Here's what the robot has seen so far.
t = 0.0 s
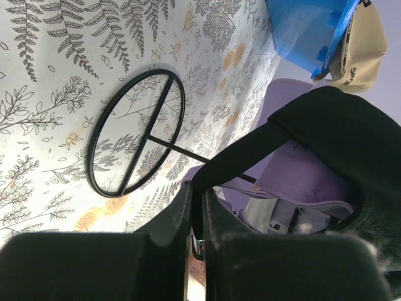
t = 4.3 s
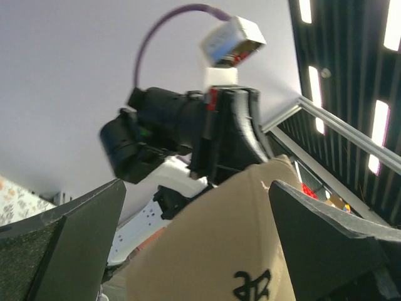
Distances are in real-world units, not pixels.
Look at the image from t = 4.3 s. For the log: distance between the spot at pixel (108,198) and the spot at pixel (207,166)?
I get 14.7 centimeters.
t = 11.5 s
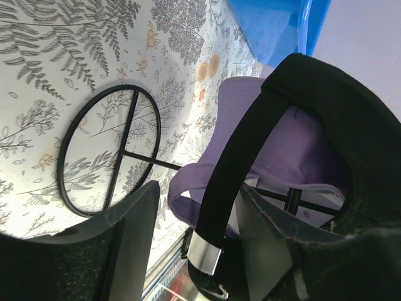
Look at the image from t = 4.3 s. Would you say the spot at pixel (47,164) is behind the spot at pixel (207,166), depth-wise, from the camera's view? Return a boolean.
True
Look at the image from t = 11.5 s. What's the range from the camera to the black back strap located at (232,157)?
About 12.7 centimeters.
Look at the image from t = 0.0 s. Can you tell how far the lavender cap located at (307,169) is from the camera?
Roughly 16.2 centimeters.
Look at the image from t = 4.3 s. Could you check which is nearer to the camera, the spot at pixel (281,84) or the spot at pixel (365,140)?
The spot at pixel (365,140).
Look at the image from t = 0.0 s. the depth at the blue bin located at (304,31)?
It's 38.9 centimeters away.
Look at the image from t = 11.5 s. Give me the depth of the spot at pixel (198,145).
The depth is 46.1 centimeters.
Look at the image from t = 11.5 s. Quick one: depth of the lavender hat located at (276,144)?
Maybe 14.4 centimeters.
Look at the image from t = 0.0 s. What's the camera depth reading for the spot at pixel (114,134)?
21.5 centimeters, roughly.
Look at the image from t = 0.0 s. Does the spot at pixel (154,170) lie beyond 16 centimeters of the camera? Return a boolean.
True
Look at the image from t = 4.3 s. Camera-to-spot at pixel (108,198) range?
Estimated at 12.4 centimeters.
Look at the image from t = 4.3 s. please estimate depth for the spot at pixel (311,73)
It's about 260.4 centimeters away.
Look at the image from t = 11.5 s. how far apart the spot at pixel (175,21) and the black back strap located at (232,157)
I'd say 21.5 centimeters.
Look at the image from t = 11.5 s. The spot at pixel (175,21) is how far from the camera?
27.2 centimeters.
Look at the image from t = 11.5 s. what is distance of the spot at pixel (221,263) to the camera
14.2 centimeters, roughly.
